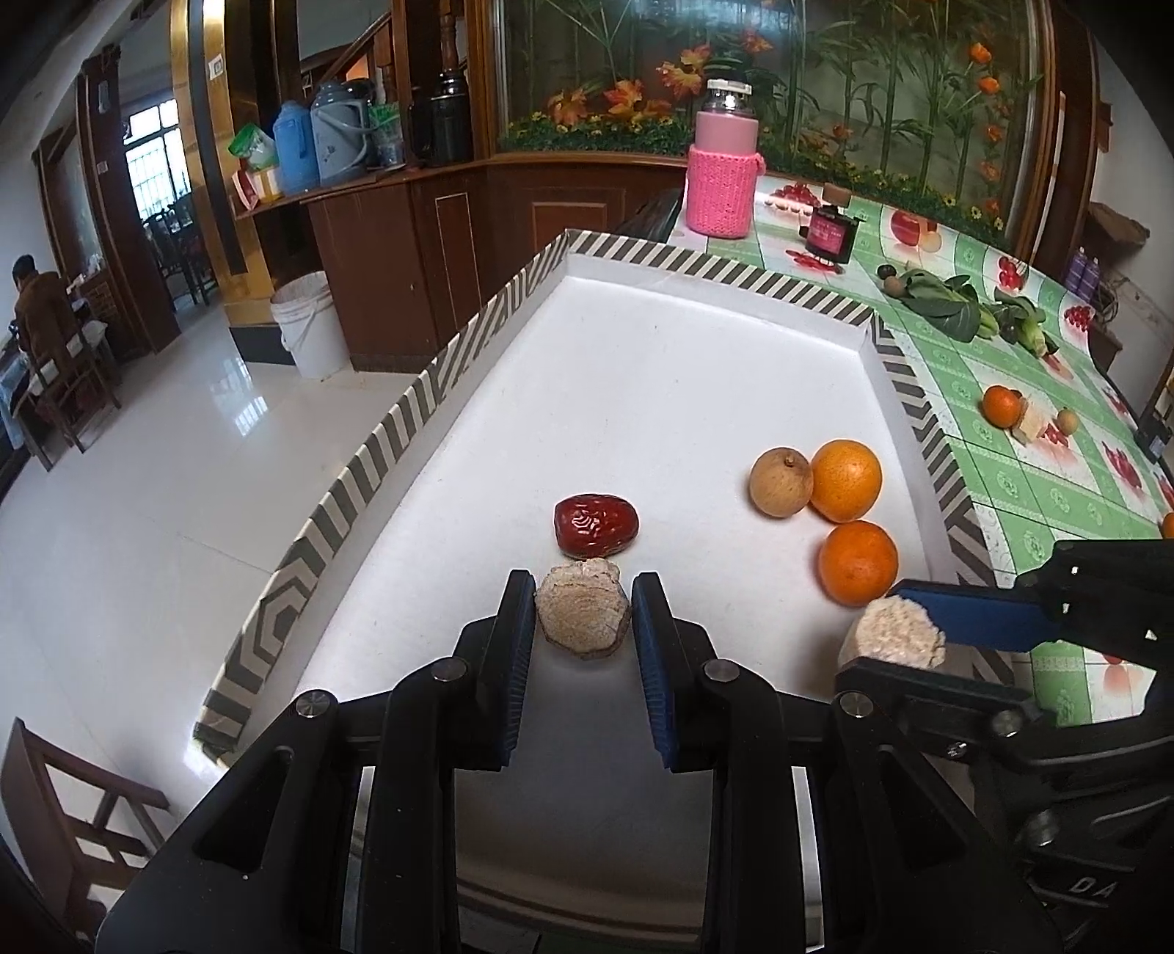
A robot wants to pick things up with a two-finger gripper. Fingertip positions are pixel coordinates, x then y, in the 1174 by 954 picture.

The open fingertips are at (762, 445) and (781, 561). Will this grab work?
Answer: Yes

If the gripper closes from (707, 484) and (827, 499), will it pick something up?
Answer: No

